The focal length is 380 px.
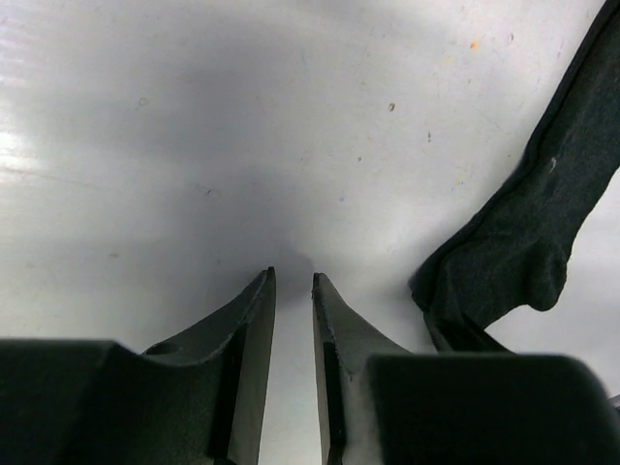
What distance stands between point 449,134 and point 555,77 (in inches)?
2.70

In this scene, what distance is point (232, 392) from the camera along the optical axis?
7.7 cm

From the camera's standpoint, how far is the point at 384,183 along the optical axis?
0.160 m

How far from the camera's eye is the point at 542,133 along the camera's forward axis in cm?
19.3

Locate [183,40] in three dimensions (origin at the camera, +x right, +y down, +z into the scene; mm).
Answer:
(-34, -53, 103)

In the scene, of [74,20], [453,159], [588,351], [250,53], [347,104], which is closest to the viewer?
[74,20]

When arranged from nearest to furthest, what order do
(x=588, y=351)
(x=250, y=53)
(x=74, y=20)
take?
(x=74, y=20) → (x=250, y=53) → (x=588, y=351)

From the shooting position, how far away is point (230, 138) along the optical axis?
0.397 feet

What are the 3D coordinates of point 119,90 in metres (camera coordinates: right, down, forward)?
(-0.051, -0.039, 0.101)

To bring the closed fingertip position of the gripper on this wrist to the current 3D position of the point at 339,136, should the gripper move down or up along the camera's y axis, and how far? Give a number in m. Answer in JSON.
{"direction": "up", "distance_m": 0.054}

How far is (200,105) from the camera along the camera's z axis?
0.369 feet

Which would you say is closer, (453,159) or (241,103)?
(241,103)

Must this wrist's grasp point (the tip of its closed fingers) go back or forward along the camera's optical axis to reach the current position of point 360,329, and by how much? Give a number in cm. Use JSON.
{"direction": "back", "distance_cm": 6.1}

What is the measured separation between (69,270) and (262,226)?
63mm

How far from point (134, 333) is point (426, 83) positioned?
0.145 m

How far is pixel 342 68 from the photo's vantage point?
0.422 ft

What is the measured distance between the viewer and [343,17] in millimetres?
121

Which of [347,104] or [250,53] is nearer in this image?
[250,53]

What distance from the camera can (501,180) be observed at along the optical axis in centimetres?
19.6

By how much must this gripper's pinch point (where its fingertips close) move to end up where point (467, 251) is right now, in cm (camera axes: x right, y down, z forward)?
(8.9, -0.9, 4.8)

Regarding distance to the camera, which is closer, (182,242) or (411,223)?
(182,242)

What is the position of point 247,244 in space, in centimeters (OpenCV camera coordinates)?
(-2.3, 0.4, 14.1)

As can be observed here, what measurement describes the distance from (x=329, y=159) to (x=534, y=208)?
13.5 centimetres

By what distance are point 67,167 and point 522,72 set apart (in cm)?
18.4

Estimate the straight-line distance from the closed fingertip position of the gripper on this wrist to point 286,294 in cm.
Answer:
1.4

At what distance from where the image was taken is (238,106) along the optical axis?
0.386ft

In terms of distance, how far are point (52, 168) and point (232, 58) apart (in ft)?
0.192
